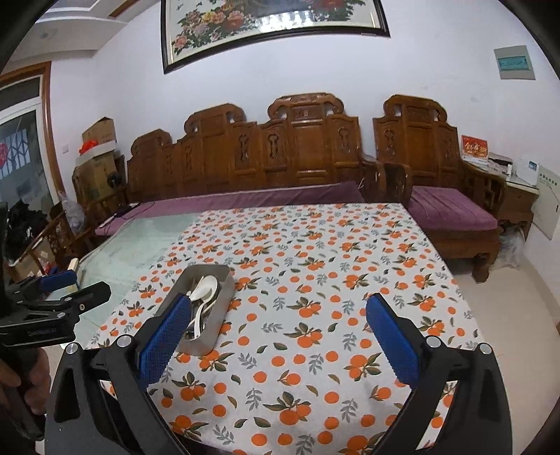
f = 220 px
Q: Find the depth of the spot at (389, 131).
A: Maybe 1.20 m.
Q: What's the distance to the spot at (249, 145) from the camera position?
A: 1.44 m.
Q: what is distance between the spot at (256, 183) and the spot at (389, 131)
A: I get 1.01 m.
Q: Next, the distance between the spot at (167, 370) and the spot at (111, 137).
A: About 2.41 m apart.
